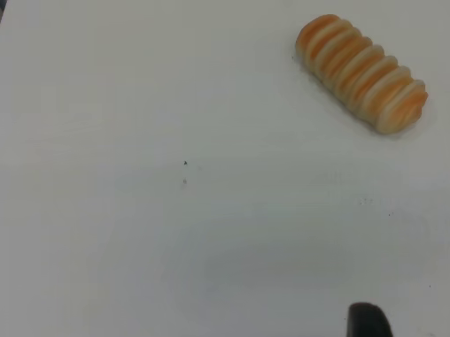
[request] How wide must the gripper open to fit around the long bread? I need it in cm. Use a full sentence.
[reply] For the long bread, the width is 6.2 cm.
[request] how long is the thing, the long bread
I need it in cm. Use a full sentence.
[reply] The object referred to as the long bread is roughly 14.7 cm long.
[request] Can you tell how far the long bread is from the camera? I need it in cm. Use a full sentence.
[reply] The estimated depth of the long bread from the camera is 50.1 cm.
